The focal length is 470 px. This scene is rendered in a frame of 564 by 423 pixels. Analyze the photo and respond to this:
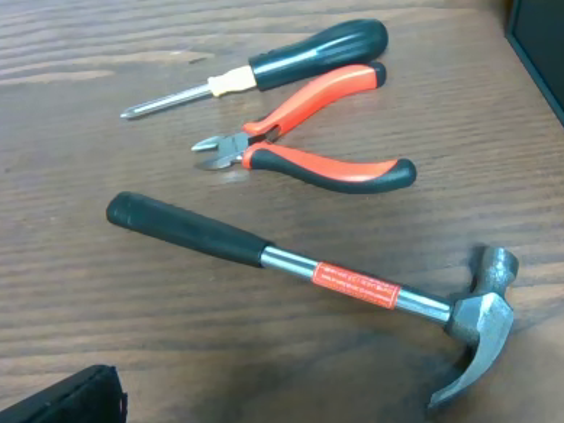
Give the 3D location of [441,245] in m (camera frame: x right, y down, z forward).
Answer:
(0.069, 0.015, 0.196)

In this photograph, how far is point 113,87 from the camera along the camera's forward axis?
11.47 inches

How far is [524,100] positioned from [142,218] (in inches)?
7.70

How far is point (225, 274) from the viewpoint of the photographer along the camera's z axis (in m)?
0.211

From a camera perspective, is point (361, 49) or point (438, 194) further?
point (361, 49)

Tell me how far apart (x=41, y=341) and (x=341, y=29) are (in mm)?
207

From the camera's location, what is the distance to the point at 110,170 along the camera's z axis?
0.845ft

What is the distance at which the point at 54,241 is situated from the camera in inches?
9.44

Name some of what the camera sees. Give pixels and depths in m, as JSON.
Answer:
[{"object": "screwdriver", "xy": [279, 67], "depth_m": 0.255}, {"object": "hammer", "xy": [322, 275], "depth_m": 0.188}]

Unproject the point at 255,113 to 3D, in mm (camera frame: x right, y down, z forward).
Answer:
(-13, -52, 259)

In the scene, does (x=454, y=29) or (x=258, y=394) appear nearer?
(x=258, y=394)

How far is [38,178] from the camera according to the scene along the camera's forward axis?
0.866 ft

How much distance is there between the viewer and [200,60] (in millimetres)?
291

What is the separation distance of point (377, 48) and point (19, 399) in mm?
232

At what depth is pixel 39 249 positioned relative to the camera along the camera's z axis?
9.40 inches

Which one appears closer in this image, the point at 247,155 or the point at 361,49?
the point at 247,155

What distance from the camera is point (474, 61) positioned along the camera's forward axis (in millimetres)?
250

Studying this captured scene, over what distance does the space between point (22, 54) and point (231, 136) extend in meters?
0.171
